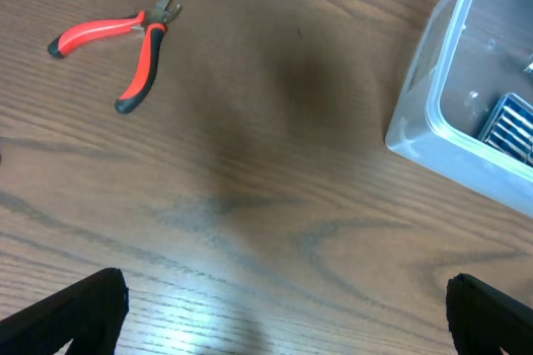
Q1. With sorted(objs, key=lambda o: o.x), would the container at (493, 26) appear after or before a detection at the image's centre column?
A1. after

Q2. Would pulling the container at (493, 26) to the right bring it closer to the centre of the photo?
A2. no

Q3. A hand reaching in from which edge of the photo is more likely to knock the red pliers at (154, 19), left or right?
A3. left

Q4. From which side should air be blown at the red pliers at (154, 19) to move it toward the photo's middle, left or right?
A4. left

